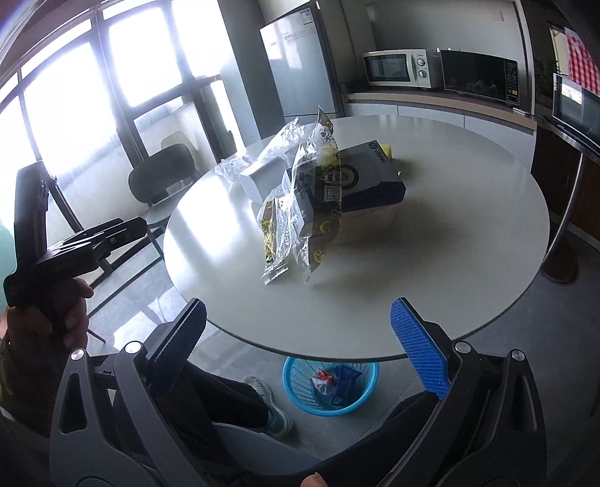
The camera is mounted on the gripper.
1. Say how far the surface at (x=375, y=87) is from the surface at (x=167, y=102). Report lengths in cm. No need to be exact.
168 cm
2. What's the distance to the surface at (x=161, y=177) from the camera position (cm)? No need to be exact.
134 cm
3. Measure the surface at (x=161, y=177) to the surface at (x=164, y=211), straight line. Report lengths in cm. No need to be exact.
29 cm
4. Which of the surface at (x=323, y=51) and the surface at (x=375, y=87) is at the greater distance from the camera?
the surface at (x=375, y=87)
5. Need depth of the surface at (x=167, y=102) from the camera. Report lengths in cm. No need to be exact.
152 cm
